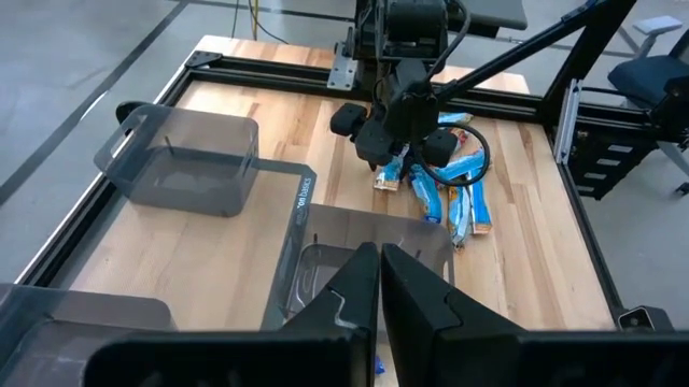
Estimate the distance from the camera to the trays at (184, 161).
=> About 57.1 centimetres.
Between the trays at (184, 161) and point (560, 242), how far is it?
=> About 60.5 centimetres.
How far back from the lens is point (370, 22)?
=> About 57.1 centimetres.
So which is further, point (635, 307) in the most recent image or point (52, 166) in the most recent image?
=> Point (52, 166) in the most recent image.
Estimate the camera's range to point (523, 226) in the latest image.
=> About 53.8 centimetres.
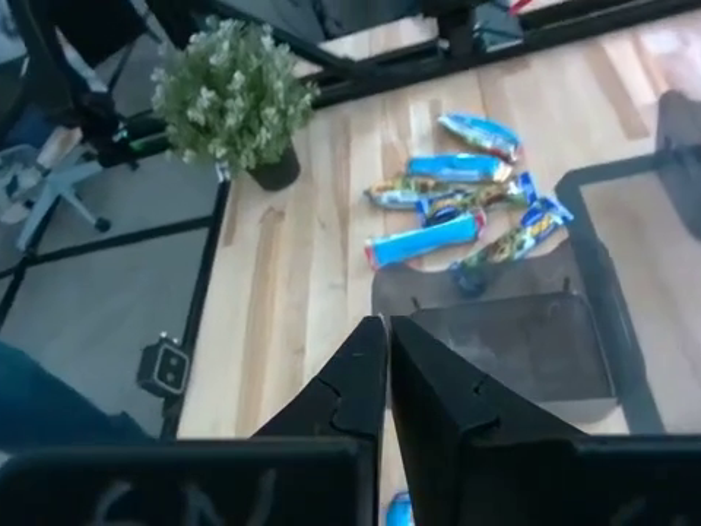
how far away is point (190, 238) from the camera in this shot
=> About 191.7 centimetres.
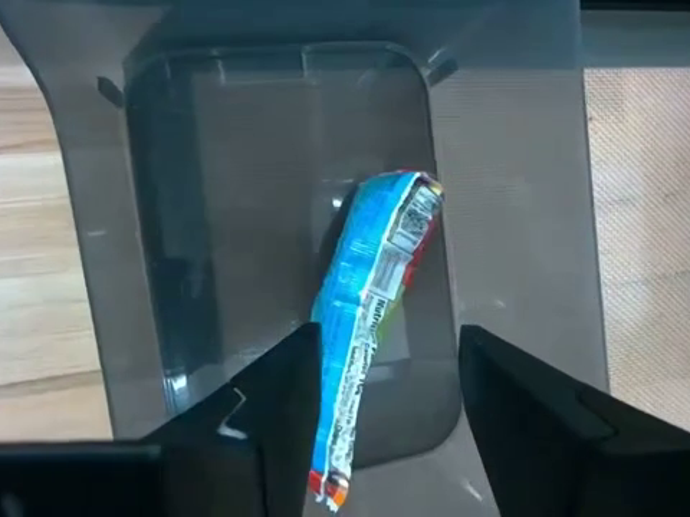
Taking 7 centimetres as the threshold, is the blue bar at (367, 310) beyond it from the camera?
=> Yes.
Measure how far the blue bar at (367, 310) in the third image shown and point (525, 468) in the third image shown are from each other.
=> About 9.6 centimetres.
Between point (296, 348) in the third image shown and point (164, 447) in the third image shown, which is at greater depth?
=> Point (296, 348) in the third image shown.
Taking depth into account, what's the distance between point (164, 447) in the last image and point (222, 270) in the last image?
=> About 15.1 centimetres.
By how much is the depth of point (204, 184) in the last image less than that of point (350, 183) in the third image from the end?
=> 38.9 centimetres.
